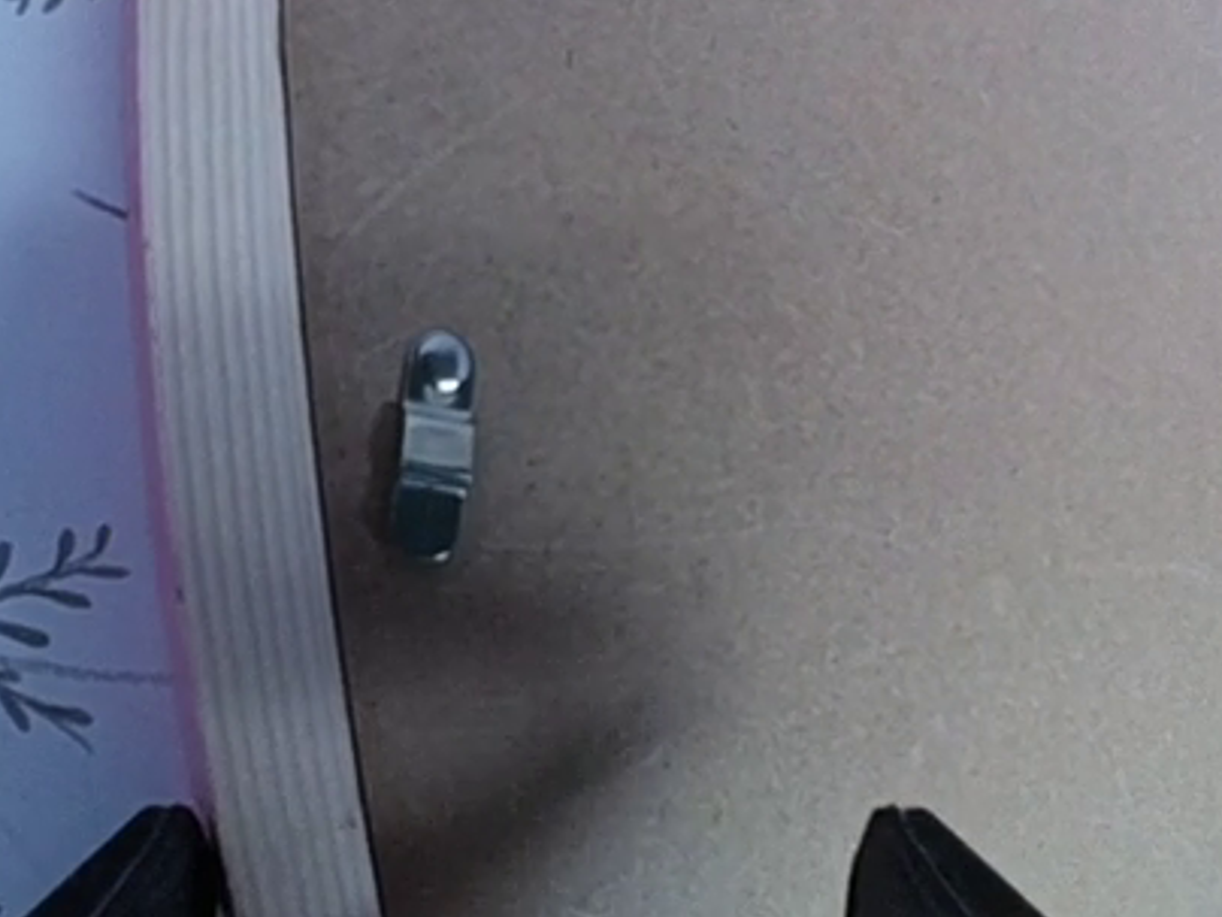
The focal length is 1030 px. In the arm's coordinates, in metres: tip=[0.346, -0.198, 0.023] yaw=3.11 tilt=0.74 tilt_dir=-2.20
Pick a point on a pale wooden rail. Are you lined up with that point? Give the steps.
Pale wooden rail: at (225, 240)
Where the gripper would land if lowered vertically: (461, 817)
Error right in the image ≈ -0.028 m
Error up in the image ≈ 0.064 m
Image right, in the arm's axes = (cos(yaw), sin(yaw)) = (cos(3.11), sin(3.11)) = (-1.000, 0.032)
Image up, in the arm's axes = (-sin(yaw), cos(yaw)) = (-0.032, -1.000)
Move = error right × image right + error up × image up = -0.028 × (-1.000, 0.032) + 0.064 × (-0.032, -1.000) = (0.026, -0.065) m
New position = tip + move = (0.346, -0.198) + (0.026, -0.065) = (0.372, -0.263) m
Distance to move = √(0.026² + (-0.065)²) = 0.070 m
Lined up (within 0.02 m)? 0.070 ≥ 0.02, so no
